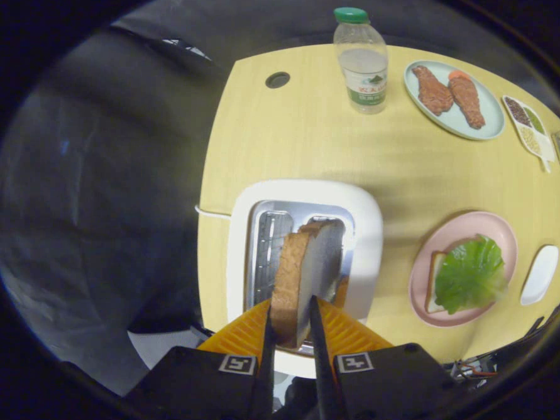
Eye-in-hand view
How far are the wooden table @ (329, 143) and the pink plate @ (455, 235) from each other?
approx. 260 millimeters
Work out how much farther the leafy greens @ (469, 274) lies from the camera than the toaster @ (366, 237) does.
approx. 53 millimeters
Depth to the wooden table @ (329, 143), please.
approx. 317 millimeters
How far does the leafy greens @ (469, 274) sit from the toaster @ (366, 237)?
approx. 231 millimeters
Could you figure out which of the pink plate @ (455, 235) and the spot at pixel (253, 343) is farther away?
the pink plate @ (455, 235)
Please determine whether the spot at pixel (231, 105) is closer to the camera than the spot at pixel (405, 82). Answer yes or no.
no
